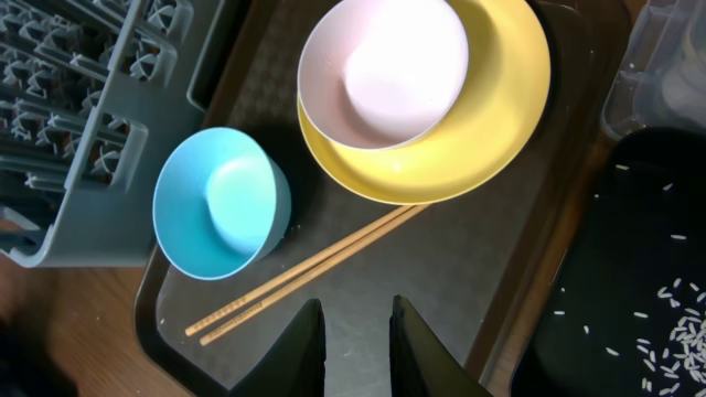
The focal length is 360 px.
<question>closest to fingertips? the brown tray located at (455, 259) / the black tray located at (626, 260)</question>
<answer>the brown tray</answer>
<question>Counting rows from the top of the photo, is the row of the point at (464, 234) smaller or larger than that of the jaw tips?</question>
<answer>smaller</answer>
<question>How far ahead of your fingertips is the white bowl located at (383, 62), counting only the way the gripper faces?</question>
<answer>9.3 in</answer>
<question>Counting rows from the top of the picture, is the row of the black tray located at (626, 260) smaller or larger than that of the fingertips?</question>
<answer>smaller</answer>
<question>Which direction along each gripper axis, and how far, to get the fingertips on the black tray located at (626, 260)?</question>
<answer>6.8 in right, 2.3 in down, 4.6 in forward</answer>
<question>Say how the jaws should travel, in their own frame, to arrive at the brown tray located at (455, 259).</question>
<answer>2.9 in right, 3.0 in down, 5.7 in forward</answer>
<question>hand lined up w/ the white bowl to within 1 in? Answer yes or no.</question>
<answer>no</answer>
